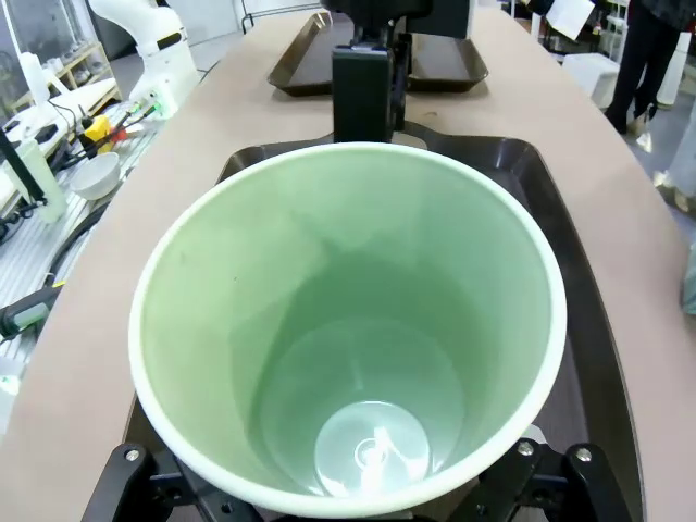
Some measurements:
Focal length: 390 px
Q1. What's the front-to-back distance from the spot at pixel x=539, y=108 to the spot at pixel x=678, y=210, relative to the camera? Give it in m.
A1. 1.100 m

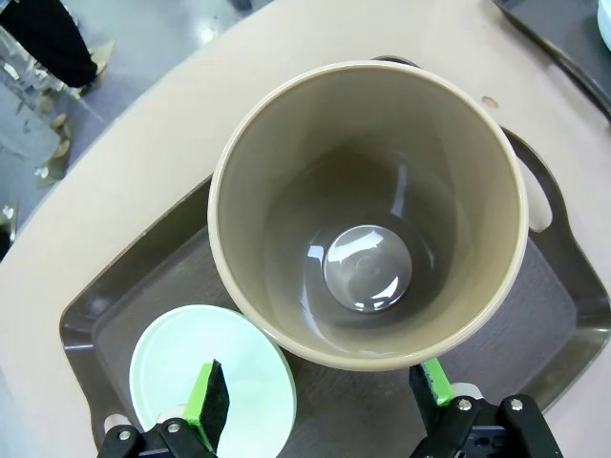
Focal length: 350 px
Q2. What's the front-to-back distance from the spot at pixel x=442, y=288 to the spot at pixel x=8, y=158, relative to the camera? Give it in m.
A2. 1.531 m

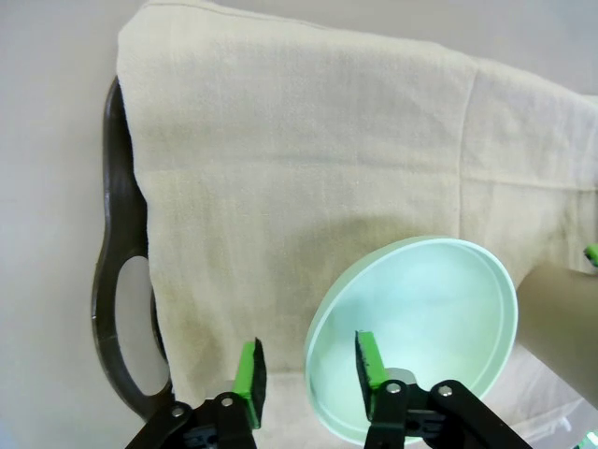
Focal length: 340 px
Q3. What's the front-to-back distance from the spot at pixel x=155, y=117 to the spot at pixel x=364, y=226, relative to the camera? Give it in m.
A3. 0.036 m

